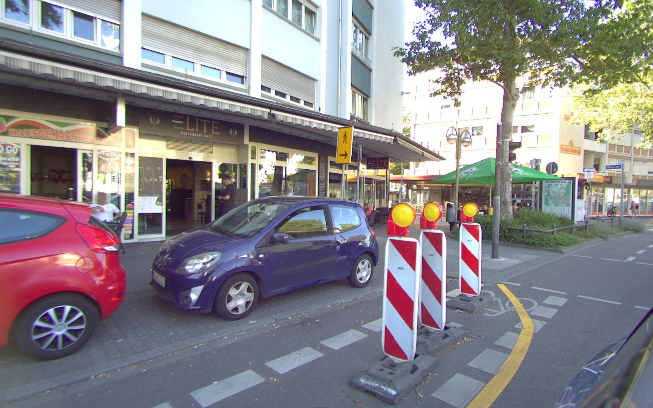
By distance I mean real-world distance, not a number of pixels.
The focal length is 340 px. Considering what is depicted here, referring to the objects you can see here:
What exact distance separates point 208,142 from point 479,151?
28.2m

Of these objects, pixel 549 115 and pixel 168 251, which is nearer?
pixel 168 251

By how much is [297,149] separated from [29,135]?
7.51 meters

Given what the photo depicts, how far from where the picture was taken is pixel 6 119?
6.96 meters

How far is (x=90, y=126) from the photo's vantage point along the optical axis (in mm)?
7899

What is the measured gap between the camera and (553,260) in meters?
8.21

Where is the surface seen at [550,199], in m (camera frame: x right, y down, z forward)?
(10.50, -0.03, 15.53)

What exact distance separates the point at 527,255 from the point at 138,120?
34.8 ft

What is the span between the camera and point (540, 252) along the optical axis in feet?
31.0

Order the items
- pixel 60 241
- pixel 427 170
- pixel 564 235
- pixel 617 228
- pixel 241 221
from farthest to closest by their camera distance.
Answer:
pixel 427 170 > pixel 617 228 > pixel 564 235 > pixel 241 221 > pixel 60 241

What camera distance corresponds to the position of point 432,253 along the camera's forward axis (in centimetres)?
890

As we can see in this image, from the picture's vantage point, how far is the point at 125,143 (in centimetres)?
842

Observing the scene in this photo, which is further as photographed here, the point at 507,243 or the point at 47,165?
the point at 47,165

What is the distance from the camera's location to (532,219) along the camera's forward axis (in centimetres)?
1177

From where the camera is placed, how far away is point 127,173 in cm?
848

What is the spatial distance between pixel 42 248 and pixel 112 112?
18.3 ft

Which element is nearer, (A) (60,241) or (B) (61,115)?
(A) (60,241)

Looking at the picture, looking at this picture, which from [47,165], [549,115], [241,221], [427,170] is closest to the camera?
[241,221]

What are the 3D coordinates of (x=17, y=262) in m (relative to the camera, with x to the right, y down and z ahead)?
(-2.57, 0.51, 2.85)

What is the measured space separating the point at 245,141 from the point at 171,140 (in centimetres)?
211

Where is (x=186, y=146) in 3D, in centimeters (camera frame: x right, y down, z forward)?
(-408, -156, 1012)

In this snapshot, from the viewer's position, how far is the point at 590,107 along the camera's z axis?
2627 centimetres

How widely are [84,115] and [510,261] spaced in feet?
34.5
